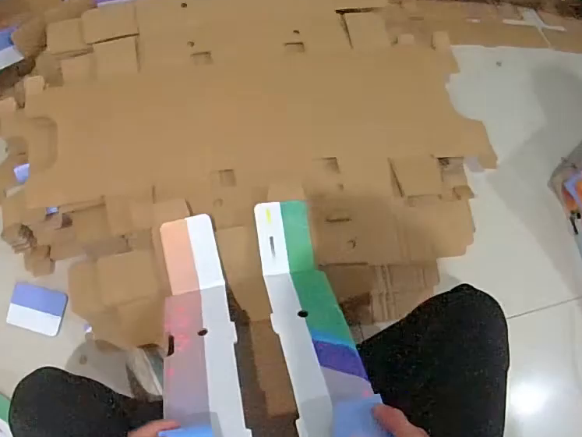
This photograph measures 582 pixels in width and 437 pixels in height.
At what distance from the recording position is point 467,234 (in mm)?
874

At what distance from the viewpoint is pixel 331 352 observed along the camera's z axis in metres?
0.577

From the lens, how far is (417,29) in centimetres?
95.7

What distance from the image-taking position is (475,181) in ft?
3.070

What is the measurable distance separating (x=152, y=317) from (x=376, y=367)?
1.093 feet

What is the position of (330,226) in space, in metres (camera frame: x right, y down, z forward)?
(0.064, 0.012, 0.777)

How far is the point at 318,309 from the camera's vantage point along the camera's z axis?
2.134 ft

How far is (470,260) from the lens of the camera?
84.6 cm

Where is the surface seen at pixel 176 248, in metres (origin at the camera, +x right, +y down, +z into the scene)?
(-0.171, 0.043, 0.708)

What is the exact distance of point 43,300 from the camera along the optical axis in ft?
2.568

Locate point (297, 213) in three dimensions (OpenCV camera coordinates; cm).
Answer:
(1.0, -0.8, 74.9)

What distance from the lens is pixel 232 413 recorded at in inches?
19.21

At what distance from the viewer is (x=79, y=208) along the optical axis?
2.459 feet

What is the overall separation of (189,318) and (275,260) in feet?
0.509
